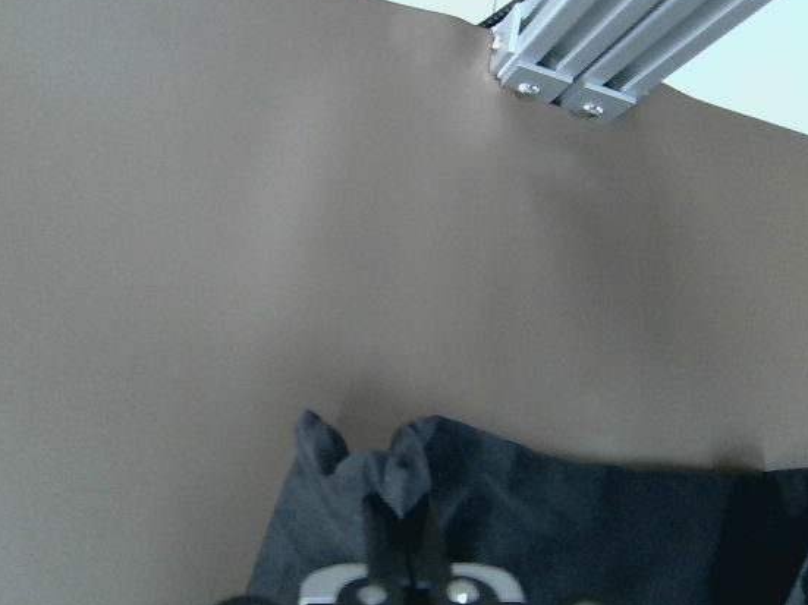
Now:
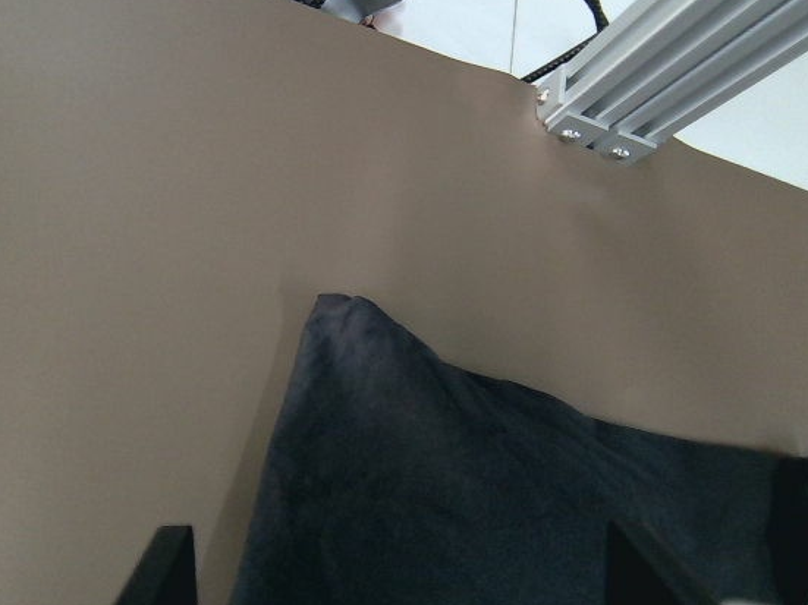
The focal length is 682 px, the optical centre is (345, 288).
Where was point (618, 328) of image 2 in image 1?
[584, 322]
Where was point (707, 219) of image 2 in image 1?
[706, 184]
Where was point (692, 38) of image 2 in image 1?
out of view
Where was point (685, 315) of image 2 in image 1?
[672, 303]
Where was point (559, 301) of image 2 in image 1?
[511, 291]
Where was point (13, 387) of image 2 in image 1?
out of view
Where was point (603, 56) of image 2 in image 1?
out of view
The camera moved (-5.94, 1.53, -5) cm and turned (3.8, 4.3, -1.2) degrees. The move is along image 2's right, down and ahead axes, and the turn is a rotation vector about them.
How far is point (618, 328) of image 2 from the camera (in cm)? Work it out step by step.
Match in image 1: (584, 322)
Lens distortion: small
Corrected for the turn = (584, 322) rotated by (-3.8, -4.3, 1.2) degrees = (528, 371)
Disparity in x = 528 − 618 = -90 px
Pixels from centre = 528 − 345 = 183 px
Depth = (focal length × move right − pixels from centre × move ahead) ÷ disparity = (682 × (-5.94) − 183 × (-5)) ÷ (-90) = (-4051.08 − (-915)) ÷ (-90) = -3136.08 ÷ (-90) = 34.8 cm
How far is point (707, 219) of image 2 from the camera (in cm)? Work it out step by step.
Match in image 1: (706, 184)
Lens distortion: small
Corrected for the turn = (706, 184) rotated by (-3.8, -4.3, 1.2) degrees = (642, 239)
Disparity in x = 642 − 707 = -65 px
Pixels from centre = 642 − 345 = 297 px
Depth = (focal length × move right − pixels from centre × move ahead) ÷ disparity = (682 × (-5.94) − 297 × (-5)) ÷ (-65) = (-4051.08 − (-1485)) ÷ (-65) = -2566.08 ÷ (-65) = 39.5 cm
